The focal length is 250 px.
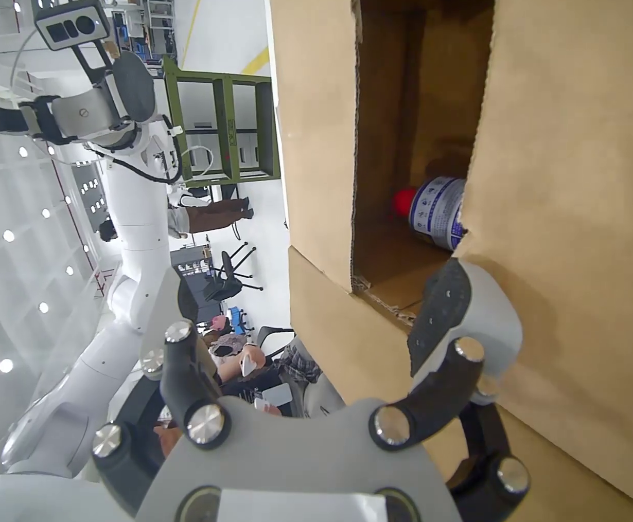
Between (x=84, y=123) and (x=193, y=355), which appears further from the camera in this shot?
(x=84, y=123)

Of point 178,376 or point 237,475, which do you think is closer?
point 237,475

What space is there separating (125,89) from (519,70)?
30.0 cm

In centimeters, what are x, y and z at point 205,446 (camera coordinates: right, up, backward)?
(-2.4, -4.1, -5.2)

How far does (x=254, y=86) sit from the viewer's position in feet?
5.431

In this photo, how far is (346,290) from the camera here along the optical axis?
19.8 cm

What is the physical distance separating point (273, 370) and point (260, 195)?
202.0 cm

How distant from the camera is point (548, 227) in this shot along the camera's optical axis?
74mm

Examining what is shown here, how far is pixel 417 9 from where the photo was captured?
0.729ft

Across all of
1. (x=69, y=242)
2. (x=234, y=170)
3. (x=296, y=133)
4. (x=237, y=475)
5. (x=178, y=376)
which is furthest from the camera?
(x=69, y=242)

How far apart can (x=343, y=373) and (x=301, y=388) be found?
87.6 centimetres

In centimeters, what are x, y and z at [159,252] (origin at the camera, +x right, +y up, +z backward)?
(-29.7, 1.4, -45.5)

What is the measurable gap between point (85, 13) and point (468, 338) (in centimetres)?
41.6

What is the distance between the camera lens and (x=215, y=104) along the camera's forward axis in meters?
1.595

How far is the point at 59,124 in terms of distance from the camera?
8.87 inches

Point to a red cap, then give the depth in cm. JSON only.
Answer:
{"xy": [404, 201], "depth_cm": 25.3}

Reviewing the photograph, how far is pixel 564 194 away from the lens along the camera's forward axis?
6.7cm

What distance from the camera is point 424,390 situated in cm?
6.5
